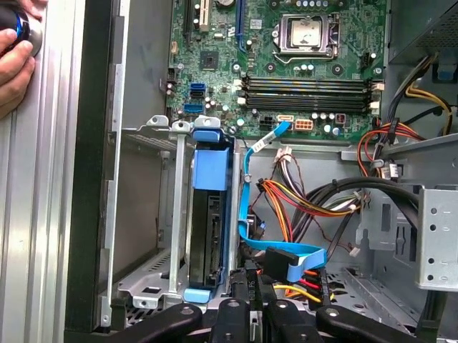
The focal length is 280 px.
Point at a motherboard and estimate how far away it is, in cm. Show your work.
Position in the image: (256, 64)
Opposite edges: (169, 66), (382, 70)
Apparent span = √((382 - 169)² + (70 - 66)²) = 213 px
True span ≈ 24.7 cm
Distance = focal length × true span / apparent span = 280 × 24.7 / 213 = 32.5 cm
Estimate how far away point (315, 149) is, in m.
0.33
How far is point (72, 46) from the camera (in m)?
0.37
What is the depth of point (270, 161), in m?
0.34
